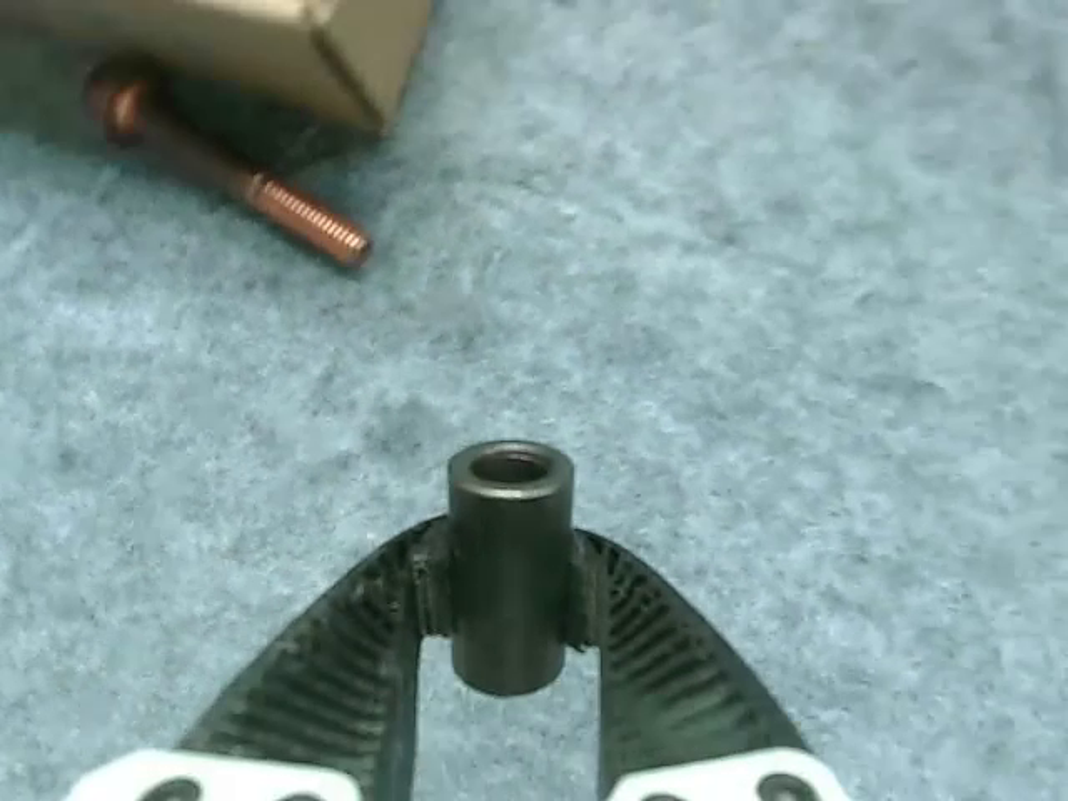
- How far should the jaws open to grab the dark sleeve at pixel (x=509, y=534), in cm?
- 1.9 cm
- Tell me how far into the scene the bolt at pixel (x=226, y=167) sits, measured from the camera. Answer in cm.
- 17.9 cm
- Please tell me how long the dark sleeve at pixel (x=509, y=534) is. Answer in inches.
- 1.5 in
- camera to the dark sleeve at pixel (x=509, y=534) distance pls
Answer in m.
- 0.105 m
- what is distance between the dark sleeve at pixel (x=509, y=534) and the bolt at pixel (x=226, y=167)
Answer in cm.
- 12.6 cm
